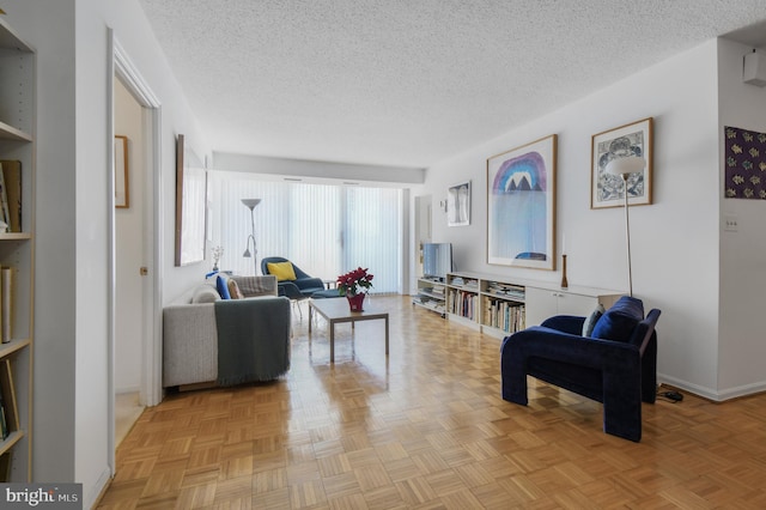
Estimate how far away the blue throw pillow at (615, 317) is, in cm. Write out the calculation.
Opposite edges: (633, 297), (607, 340)
True span ~ 30.7 cm
Span in the image = sqrt((633 - 607)**2 + (340 - 297)**2) = 50 px
Focal length ~ 360 px
Depth = focal length * true span / span in the image = 360 * 30.7 / 50 = 221.0 cm
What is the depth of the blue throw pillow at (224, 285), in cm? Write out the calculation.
Opposite edges: (219, 274), (225, 300)
True span ~ 26.2 cm
Span in the image = sqrt((225 - 219)**2 + (300 - 274)**2) = 27 px
Depth = focal length * true span / span in the image = 360 * 26.2 / 27 = 349.3 cm
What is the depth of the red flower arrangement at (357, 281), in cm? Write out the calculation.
Opposite edges: (336, 281), (373, 281)
True span ~ 38.1 cm
Span in the image = 373 - 336 = 37 px
Depth = focal length * true span / span in the image = 360 * 38.1 / 37 = 370.7 cm
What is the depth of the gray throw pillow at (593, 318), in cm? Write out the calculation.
Opposite edges: (601, 304), (583, 336)
True span ~ 26.3 cm
Span in the image = sqrt((601 - 583)**2 + (336 - 304)**2) = 37 px
Depth = focal length * true span / span in the image = 360 * 26.3 / 37 = 255.9 cm
